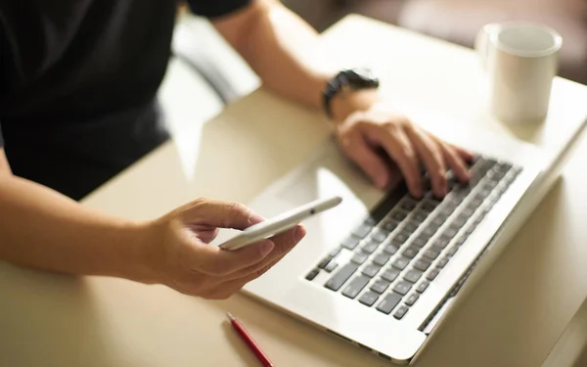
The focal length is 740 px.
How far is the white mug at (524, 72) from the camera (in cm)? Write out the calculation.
Edge pixels: (518, 22), (518, 122)
Actual span ≈ 13.7 cm
Apparent span = 122 - 22 = 100 px
Depth = focal length × actual span / apparent span = 740 × 13.7 / 100 = 101.4 cm
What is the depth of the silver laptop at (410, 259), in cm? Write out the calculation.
Edge pixels: (466, 126), (325, 330)
Actual span ≈ 27.2 cm
Apparent span = √((466 - 325)² + (330 - 126)²) = 248 px
Depth = focal length × actual span / apparent span = 740 × 27.2 / 248 = 81.2 cm
